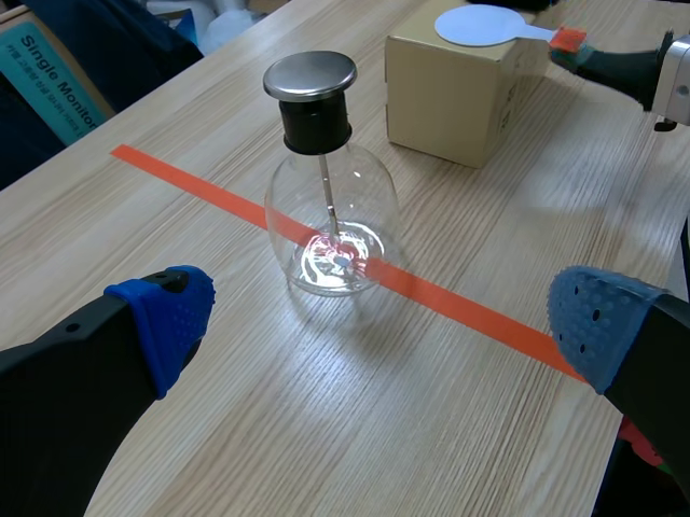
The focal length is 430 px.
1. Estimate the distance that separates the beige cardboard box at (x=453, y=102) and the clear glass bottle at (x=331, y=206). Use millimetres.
Estimated: 163 mm.
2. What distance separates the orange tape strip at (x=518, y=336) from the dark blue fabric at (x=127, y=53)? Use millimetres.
About 584 mm, straight-line.
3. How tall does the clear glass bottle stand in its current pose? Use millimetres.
It stands 154 mm high.
